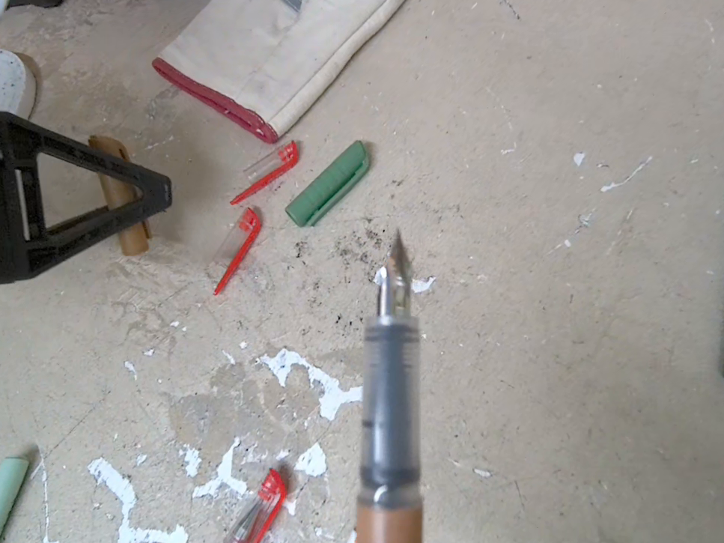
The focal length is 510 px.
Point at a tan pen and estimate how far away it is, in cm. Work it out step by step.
Position in the image: (387, 508)
Opposite edges: (359, 492), (420, 493)
Apparent span = √((420 − 359)² + (493 − 492)²) = 61 px
Real span ≈ 1.0 cm
Depth = focal length × real span ÷ apparent span = 510 × 1.0 ÷ 61 = 8.4 cm
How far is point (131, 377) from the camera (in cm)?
27.7
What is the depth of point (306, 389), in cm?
25.1
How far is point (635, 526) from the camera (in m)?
0.20
